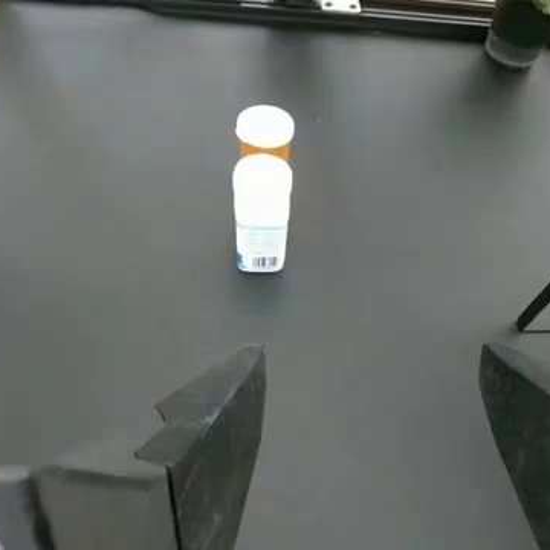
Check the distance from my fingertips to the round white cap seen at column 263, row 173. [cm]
Measured from the fingertips, the round white cap seen at column 263, row 173 is 24.8 cm away.
